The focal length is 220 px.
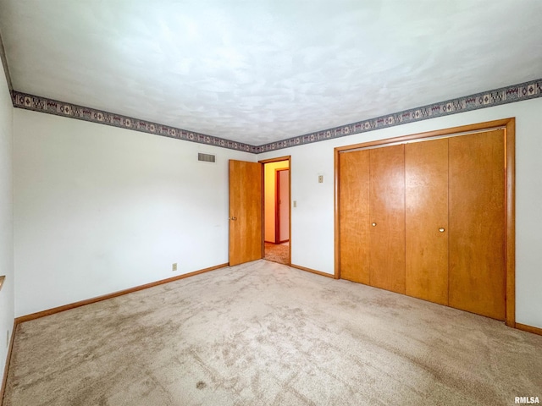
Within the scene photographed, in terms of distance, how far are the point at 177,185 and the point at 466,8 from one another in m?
3.67

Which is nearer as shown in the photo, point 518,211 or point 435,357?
point 435,357

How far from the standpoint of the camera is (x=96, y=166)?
9.36 feet

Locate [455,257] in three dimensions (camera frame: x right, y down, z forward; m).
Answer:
(2.20, 0.65, 2.65)

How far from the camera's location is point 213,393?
151cm

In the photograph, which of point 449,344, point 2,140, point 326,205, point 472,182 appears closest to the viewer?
point 2,140

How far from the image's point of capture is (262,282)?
3.49 meters

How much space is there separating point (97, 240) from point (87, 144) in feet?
4.02

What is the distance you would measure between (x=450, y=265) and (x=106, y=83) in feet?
14.0

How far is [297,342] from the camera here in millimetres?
2051

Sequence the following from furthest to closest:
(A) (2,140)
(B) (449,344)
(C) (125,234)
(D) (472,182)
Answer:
(C) (125,234) → (D) (472,182) → (B) (449,344) → (A) (2,140)

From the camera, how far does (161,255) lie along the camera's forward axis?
3455mm

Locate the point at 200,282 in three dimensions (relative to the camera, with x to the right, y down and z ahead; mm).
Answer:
(-1108, 1254, 3490)

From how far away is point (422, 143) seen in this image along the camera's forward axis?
2861mm

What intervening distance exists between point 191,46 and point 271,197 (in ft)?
17.0

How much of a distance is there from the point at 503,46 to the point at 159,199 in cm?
405

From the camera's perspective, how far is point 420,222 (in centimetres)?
289

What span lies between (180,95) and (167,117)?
2.71 ft

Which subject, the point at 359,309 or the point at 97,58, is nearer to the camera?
the point at 97,58

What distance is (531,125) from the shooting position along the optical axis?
219 cm

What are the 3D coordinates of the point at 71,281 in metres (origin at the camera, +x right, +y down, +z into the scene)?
(-2.39, 0.94, 2.67)

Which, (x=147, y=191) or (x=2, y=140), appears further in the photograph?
(x=147, y=191)

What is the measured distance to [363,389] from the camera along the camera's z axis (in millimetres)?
1541
